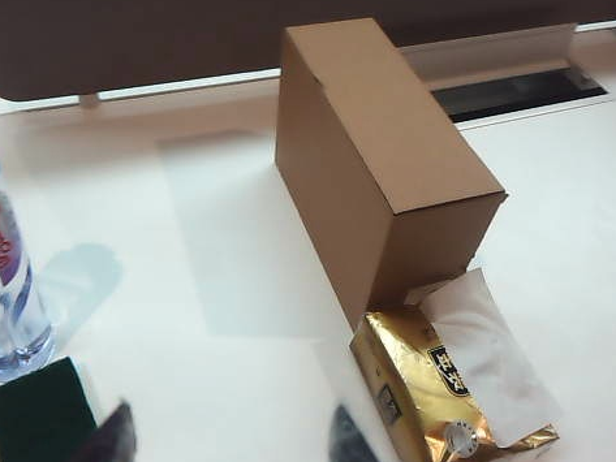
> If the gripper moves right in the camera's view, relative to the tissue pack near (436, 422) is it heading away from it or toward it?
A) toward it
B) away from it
A
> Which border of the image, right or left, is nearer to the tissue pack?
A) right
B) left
A
